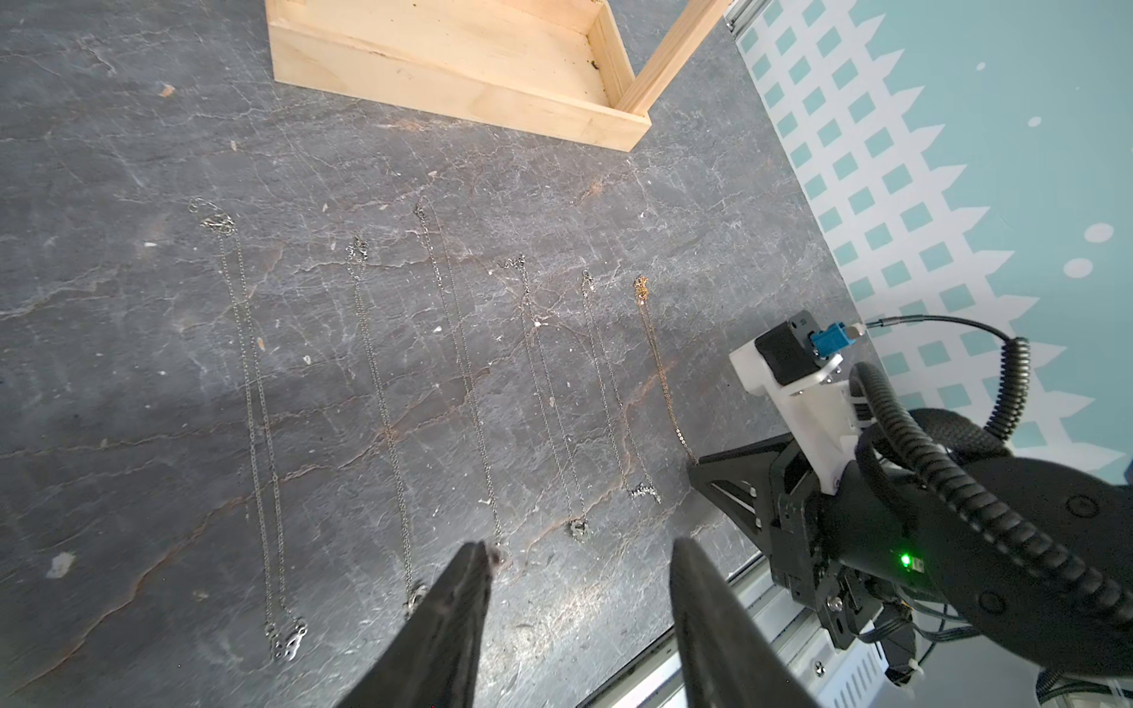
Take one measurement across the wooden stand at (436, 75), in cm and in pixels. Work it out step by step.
Real span ≈ 30.2 cm
Edges: (274, 75), (674, 75)
Apparent span = 674 − 274 = 400 px
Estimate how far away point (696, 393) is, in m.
0.351
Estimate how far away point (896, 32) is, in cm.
56.8
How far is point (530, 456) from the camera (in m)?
0.255
